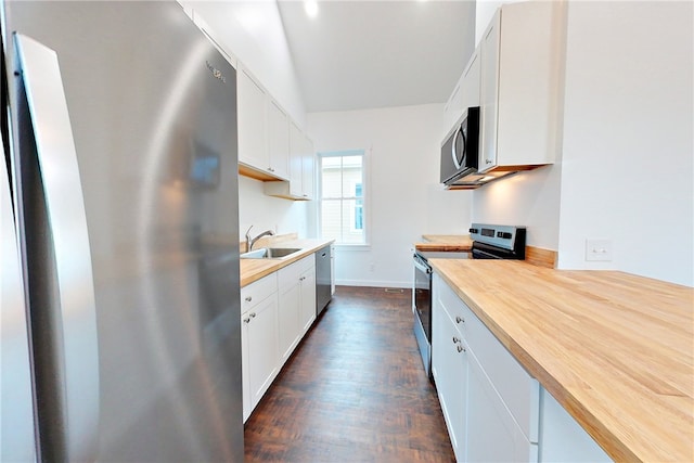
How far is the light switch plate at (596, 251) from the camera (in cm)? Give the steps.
Opposite edges: (585, 250), (611, 250)
Physical size ≈ 12.8 cm
Size in the image = 611 - 585 = 26 px
Focal length ≈ 260 px
Distance = focal length · physical size / size in the image = 260 · 12.8 / 26 = 128.0 cm
